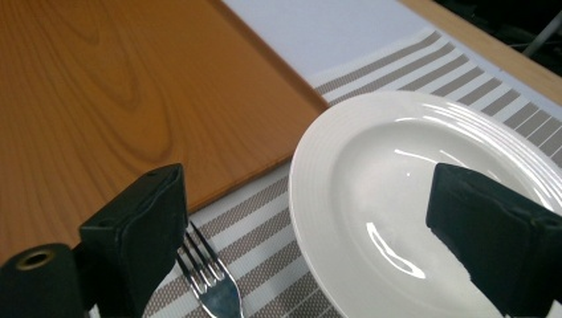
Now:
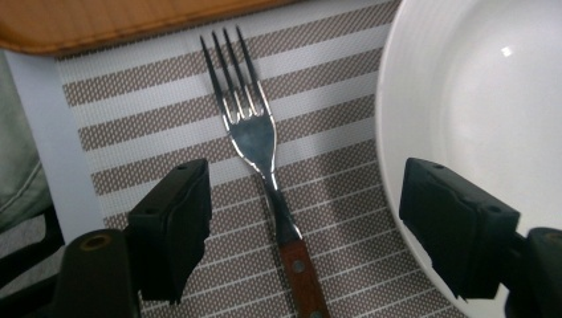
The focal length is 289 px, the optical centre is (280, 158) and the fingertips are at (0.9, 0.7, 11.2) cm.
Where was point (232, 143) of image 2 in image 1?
[205, 311]
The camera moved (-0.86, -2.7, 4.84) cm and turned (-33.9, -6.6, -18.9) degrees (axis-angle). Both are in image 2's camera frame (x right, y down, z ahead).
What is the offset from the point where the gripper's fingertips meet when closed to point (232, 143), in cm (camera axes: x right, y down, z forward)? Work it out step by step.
In image 1: (205, 311)
Lens distortion: small
Corrected for the turn = (205, 311) rotated by (33.9, 6.6, 18.9) degrees = (232, 106)
Disparity in y = 106 - 143 = -37 px
Pixels from centre = 106 - 158 = -52 px
Depth = (focal length · move down - pixels from centre · move ahead) / disparity = (289 · (-2.7) - (-52) · 4.84) / (-37) = (-780.3 - (-251.68)) / (-37) = -528.62 / (-37) = 14.3 cm
Right of the camera = (x - centre x) · depth / focal length = (232 - 280) · 14.3 / 289 = -2.4 cm
Down from the camera = (y - centre y) · depth / focal length = (143 - 158) · 14.3 / 289 = -0.7 cm
Offset = (right, down, depth) - fingertips = (-2.4, -0.7, 14.3) - (0.9, 0.7, 11.2) = (-3.3, -1.4, 3.1) cm
Would the fingertips close on that exact spot? no
